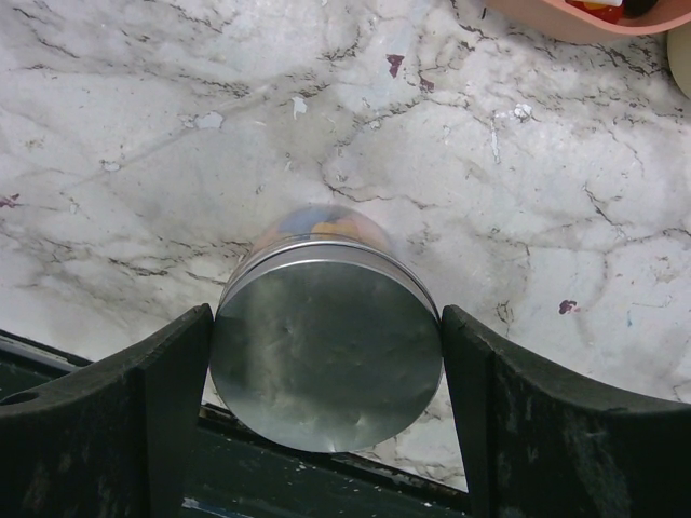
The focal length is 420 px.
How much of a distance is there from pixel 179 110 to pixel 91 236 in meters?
0.081

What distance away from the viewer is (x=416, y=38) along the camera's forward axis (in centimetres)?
18.1

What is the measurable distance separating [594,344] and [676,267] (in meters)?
0.057

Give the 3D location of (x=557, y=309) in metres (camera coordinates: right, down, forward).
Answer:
(0.112, 0.025, 0.226)

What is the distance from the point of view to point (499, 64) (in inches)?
7.24

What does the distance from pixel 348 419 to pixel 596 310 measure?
15.4 cm

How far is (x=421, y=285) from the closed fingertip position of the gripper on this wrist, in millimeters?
34

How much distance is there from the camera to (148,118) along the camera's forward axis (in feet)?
0.634

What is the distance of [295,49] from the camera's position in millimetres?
183

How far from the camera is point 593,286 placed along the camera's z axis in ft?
0.726

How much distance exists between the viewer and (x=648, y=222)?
209 millimetres

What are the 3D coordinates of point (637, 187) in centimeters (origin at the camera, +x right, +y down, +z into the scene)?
(14.0, -3.6, 20.2)

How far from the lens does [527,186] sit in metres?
0.203

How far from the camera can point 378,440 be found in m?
0.161

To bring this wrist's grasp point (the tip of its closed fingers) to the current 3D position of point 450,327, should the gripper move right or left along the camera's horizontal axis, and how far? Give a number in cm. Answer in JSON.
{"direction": "right", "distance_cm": 3.7}

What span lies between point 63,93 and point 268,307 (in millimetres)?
147

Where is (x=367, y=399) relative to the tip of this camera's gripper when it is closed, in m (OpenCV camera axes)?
(0.013, 0.031, 0.005)

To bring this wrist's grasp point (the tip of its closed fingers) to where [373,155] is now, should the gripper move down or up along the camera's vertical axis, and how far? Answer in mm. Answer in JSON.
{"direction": "up", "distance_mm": 69}

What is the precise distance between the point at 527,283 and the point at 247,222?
147 mm

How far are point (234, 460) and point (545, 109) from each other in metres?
0.265

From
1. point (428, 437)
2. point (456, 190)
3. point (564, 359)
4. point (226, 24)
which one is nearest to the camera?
point (226, 24)

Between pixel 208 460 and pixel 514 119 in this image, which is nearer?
pixel 514 119

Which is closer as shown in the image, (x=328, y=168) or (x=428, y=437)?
(x=328, y=168)

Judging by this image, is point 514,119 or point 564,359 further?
point 564,359

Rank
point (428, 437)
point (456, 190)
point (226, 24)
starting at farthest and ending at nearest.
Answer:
point (428, 437) → point (456, 190) → point (226, 24)

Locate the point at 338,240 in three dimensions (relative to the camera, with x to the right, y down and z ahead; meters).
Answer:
(-0.004, -0.007, 0.144)

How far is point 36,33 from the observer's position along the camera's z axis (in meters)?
0.181
